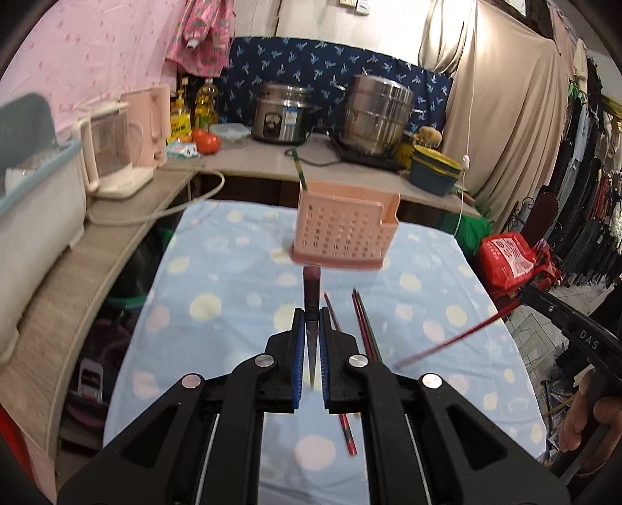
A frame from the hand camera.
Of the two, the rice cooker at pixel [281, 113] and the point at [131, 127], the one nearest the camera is the point at [131, 127].
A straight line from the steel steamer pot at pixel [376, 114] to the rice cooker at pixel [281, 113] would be 37 cm long.
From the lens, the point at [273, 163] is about 75 cm away.
